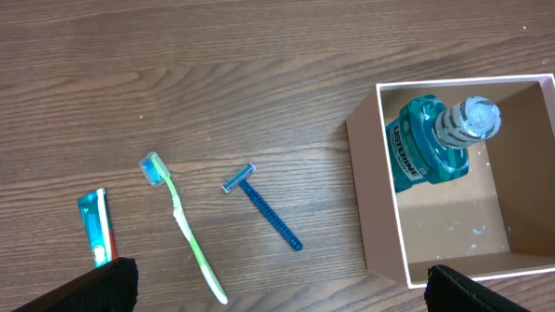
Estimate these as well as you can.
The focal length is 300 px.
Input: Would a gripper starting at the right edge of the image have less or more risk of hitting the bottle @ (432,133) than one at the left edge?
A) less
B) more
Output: B
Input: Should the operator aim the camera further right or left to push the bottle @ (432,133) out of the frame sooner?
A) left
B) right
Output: A
